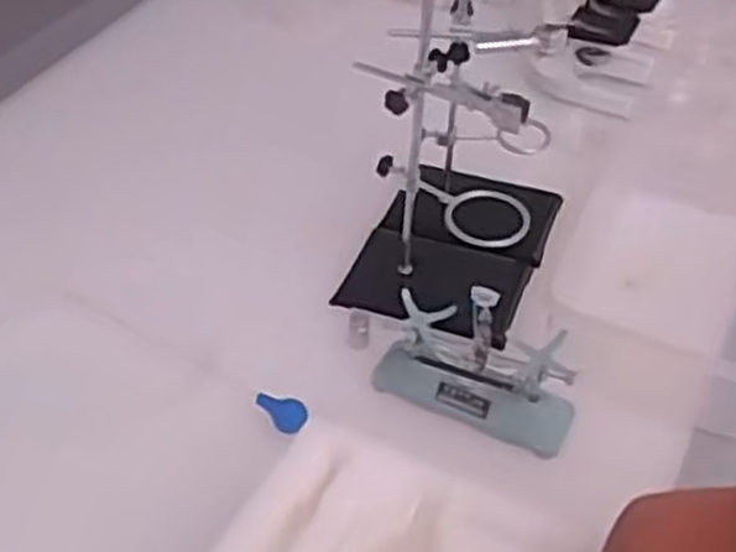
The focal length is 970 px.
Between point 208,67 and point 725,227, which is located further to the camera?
point 208,67

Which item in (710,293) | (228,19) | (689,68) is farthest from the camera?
(228,19)

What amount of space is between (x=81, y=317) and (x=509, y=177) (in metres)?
0.53

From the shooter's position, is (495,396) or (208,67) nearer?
(495,396)

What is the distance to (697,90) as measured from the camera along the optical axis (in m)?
1.30

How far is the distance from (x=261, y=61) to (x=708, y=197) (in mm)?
748

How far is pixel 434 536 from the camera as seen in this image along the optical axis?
675 mm

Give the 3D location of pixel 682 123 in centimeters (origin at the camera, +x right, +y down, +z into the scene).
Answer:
(40.9, -19.9, 126.6)

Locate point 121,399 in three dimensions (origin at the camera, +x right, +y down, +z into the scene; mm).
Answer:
(-244, 122, 956)

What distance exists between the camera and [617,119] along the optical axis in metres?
1.29

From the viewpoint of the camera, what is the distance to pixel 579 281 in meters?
1.09

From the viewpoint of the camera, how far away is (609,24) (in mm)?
1301

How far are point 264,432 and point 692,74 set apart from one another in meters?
0.79

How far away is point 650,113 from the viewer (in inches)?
50.72

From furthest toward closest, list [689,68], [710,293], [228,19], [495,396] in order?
[228,19], [689,68], [710,293], [495,396]

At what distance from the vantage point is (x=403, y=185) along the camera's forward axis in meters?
0.98

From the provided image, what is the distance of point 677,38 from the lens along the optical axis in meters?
1.40

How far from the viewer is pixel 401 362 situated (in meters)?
0.93

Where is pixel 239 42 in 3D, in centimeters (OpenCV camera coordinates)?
(-20.8, -37.7, 156.1)

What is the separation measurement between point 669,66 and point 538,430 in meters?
0.66

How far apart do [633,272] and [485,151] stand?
0.23 meters

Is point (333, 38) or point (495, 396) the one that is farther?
point (333, 38)

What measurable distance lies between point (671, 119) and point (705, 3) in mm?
314
